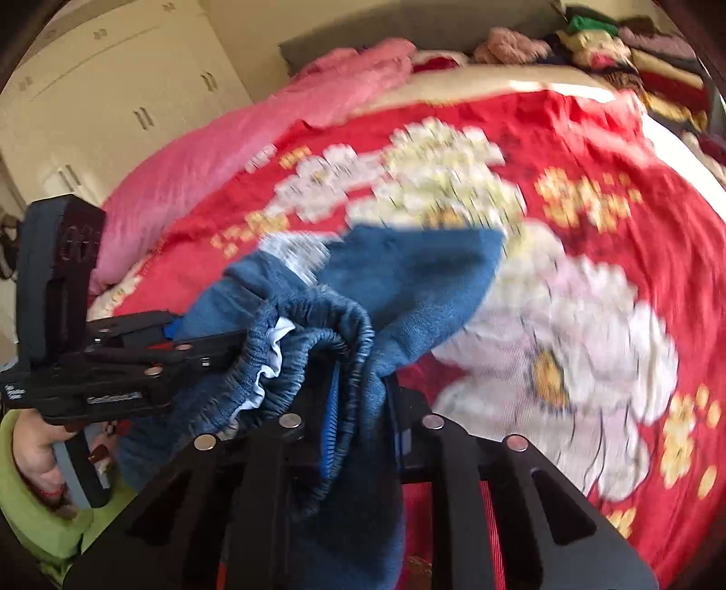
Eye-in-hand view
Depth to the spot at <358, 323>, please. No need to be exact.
Roughly 11 cm.
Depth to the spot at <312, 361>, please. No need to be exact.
Roughly 10 cm.
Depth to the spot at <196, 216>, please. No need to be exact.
Roughly 44 cm.
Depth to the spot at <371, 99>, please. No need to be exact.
Roughly 75 cm.
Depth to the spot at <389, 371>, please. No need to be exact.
Roughly 10 cm.
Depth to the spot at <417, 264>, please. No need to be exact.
Roughly 15 cm.
